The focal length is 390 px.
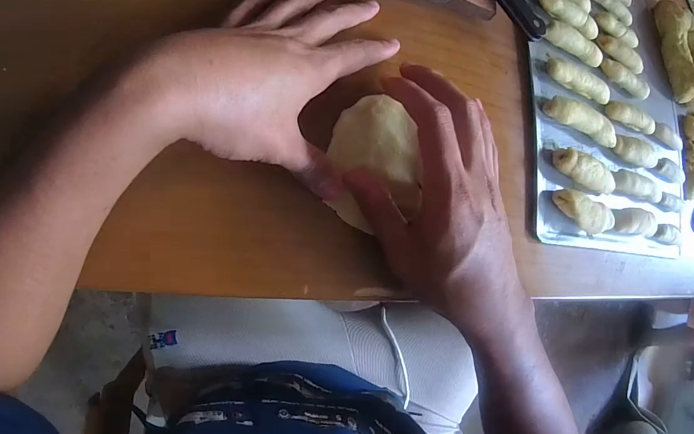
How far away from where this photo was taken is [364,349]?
18.63 inches

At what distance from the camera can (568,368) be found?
4.468 ft

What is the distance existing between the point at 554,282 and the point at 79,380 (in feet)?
3.961

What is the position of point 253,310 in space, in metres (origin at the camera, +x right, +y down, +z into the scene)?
(-0.116, 0.114, 0.460)

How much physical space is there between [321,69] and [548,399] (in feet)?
0.962

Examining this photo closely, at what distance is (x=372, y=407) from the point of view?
0.318 m

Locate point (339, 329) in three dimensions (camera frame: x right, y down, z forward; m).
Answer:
(-0.010, 0.143, 0.481)

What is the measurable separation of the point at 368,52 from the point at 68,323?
3.682ft

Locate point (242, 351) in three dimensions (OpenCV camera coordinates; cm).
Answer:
(-12.0, 15.3, 41.4)

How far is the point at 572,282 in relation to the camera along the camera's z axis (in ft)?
1.096

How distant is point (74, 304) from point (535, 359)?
114.6 centimetres

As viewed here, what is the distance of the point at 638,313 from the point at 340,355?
6.111ft

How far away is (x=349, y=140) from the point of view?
265 millimetres

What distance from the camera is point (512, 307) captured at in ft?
0.747

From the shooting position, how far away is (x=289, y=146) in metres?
0.204

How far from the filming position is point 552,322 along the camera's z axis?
51.52 inches

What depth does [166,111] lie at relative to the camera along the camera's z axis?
0.466 ft

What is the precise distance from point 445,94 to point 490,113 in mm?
103
